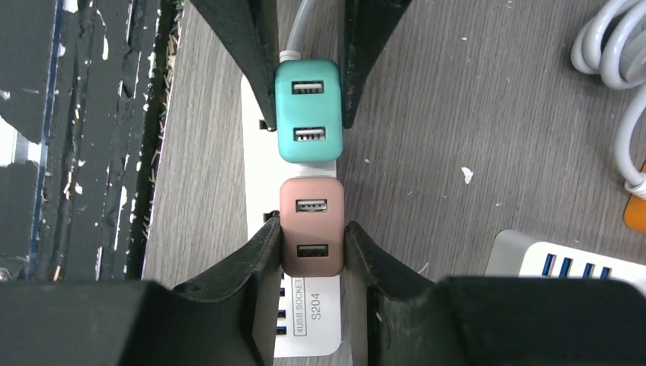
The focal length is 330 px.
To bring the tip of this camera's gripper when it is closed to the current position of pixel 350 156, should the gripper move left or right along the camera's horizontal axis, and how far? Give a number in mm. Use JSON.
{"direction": "right", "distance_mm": 23}

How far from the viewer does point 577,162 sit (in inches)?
7.99

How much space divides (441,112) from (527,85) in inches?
2.18

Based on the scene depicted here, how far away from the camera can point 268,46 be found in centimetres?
11.5

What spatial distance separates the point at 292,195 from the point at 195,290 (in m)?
0.063

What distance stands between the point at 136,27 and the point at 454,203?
0.223 metres

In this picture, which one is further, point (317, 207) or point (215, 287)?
point (317, 207)

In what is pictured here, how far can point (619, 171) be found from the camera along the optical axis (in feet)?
0.618

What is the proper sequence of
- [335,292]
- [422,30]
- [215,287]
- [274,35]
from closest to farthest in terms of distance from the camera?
[215,287]
[274,35]
[335,292]
[422,30]

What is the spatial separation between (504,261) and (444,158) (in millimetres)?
69

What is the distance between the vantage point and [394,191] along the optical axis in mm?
205

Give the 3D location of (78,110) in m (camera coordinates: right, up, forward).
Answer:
(-0.149, 0.047, 0.203)

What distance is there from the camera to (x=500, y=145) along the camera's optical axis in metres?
0.203

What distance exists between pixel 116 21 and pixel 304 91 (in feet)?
0.495

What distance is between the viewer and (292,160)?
13.0 centimetres

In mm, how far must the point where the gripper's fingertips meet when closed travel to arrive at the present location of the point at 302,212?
22

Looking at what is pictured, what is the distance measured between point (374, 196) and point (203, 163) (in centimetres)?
10.8

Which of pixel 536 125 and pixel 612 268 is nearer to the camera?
pixel 612 268

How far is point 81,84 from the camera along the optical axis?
20.2 centimetres

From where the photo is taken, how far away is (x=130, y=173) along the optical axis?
0.205 metres

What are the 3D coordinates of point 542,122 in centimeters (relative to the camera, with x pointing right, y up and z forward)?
(13.8, 4.0, 20.2)

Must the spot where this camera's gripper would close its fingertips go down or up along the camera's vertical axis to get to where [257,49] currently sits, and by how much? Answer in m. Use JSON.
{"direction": "up", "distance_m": 0.064}

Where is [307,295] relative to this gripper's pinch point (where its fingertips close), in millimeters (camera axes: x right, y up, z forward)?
(-3, -39, 24)

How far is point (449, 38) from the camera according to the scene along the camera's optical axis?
0.199m

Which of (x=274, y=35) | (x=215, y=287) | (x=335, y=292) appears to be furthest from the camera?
(x=335, y=292)

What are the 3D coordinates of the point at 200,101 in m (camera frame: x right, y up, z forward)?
(-0.073, 0.052, 0.202)

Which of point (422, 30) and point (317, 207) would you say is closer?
point (317, 207)
